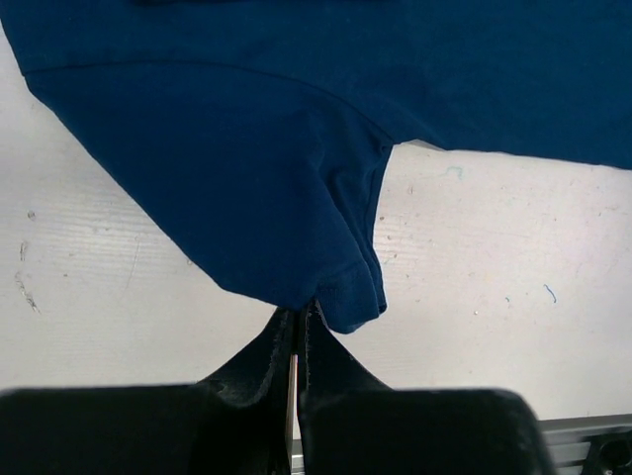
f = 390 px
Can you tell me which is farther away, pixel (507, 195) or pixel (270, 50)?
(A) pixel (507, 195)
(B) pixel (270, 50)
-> A
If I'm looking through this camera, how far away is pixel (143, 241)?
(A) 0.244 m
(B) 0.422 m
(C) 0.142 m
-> A
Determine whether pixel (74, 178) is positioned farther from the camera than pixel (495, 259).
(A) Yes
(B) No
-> B
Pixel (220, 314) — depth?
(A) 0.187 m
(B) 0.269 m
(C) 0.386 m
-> B
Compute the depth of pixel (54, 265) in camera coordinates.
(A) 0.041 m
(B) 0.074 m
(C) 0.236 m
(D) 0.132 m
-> C
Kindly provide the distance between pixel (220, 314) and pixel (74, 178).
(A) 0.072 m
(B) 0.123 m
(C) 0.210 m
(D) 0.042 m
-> B
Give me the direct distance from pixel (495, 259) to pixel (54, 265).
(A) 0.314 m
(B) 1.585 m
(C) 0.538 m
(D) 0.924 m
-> A
